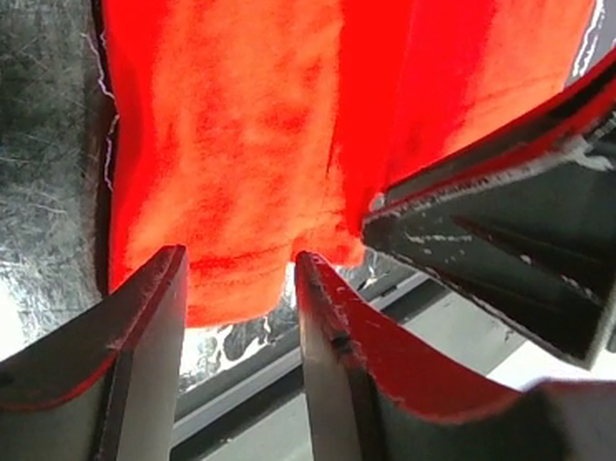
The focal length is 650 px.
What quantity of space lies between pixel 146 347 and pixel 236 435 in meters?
0.199

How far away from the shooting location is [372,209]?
233 mm

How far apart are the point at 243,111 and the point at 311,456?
0.099 m

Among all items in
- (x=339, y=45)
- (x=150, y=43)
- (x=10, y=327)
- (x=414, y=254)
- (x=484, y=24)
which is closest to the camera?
(x=150, y=43)

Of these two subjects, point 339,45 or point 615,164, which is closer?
point 615,164

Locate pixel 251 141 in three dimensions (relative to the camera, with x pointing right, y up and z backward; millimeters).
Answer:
(-16, 25, -181)

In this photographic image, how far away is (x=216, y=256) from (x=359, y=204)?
65 mm

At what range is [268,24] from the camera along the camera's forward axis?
16.8 cm

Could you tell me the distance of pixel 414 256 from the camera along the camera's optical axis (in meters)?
0.215

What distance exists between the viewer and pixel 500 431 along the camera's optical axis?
0.039m

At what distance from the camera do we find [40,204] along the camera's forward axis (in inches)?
6.00

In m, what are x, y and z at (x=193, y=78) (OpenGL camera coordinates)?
(-0.029, 0.038, -0.157)

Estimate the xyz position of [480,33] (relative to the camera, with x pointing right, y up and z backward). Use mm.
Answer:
(65, 75, -247)

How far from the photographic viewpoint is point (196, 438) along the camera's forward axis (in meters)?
0.264

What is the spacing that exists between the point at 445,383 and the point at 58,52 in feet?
0.355

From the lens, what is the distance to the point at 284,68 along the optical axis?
0.589 ft

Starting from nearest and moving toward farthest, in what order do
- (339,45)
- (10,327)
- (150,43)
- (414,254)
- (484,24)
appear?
(150,43) → (10,327) → (339,45) → (414,254) → (484,24)

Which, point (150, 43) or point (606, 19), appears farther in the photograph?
point (606, 19)

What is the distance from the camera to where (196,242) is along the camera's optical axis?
7.09 inches

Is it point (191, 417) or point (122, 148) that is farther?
point (191, 417)

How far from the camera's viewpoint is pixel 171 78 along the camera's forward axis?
0.151m

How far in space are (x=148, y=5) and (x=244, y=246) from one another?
0.258 ft

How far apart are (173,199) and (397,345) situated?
3.72 inches
